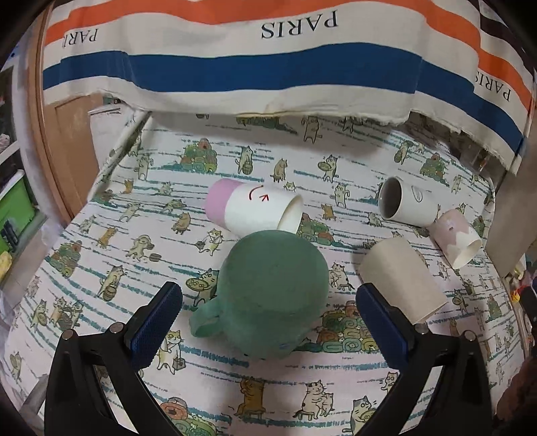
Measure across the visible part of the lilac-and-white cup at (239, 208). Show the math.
True size ≈ 12.7 cm
Opposite edges: (205, 203), (301, 217)
Size in the image = √((301 − 205)² + (217 − 203)²) = 97 px
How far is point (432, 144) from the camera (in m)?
0.352
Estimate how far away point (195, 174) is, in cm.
36.9
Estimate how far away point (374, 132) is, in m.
0.323
